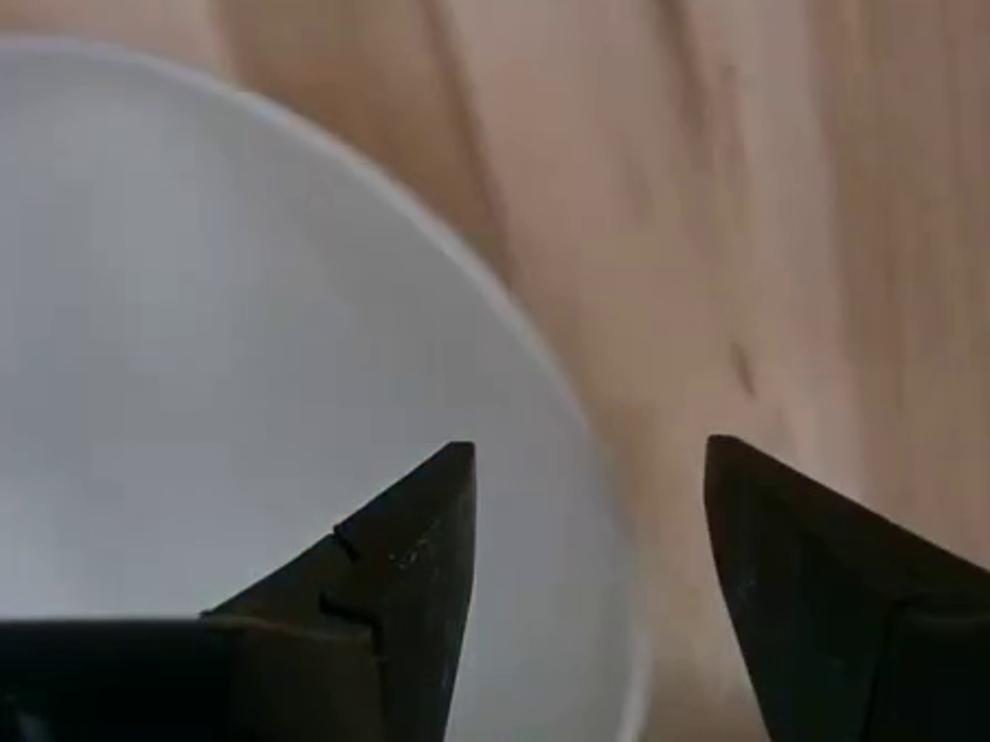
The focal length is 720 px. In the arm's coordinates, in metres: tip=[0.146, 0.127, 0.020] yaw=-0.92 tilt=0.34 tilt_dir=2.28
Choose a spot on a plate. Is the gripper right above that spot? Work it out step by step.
Plate: pixel (163, 332)
Spot straight below the gripper: (636, 387)
Error right in the image ≈ -0.112 m
Error up in the image ≈ 0.000 m
Image right, in the arm's axes = (cos(yaw), sin(yaw)) = (cos(-0.92), sin(-0.92)) = (0.606, -0.796)
Image up, in the arm's axes = (-sin(yaw), cos(yaw)) = (0.796, 0.606)
Move = error right · image right + error up · image up = -0.112 · (0.606, -0.796) + 0.000 · (0.796, 0.606) = (-0.068, 0.089) m
New position = tip + move = (0.146, 0.127) + (-0.068, 0.089) = (0.078, 0.216) m
Length of the move = √((-0.068)² + 0.089²) = 0.112 m
Lined up (within 0.02 m)? 0.112 ≥ 0.02, so no
